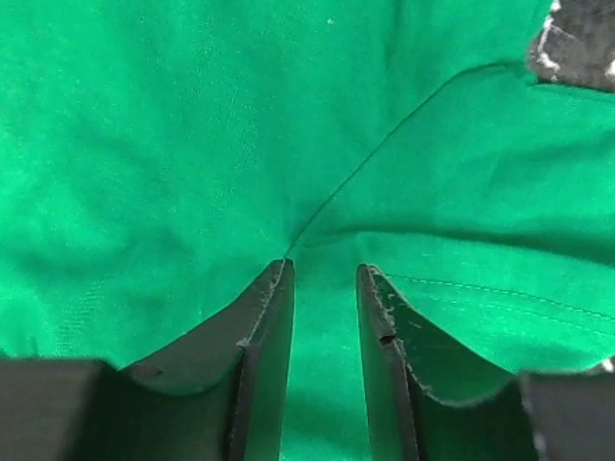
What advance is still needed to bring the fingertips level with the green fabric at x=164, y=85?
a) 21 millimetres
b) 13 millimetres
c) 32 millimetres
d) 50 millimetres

c

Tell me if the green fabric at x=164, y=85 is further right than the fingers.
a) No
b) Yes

a

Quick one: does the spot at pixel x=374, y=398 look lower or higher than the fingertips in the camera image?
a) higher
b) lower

b

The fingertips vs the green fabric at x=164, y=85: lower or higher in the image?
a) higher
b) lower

b

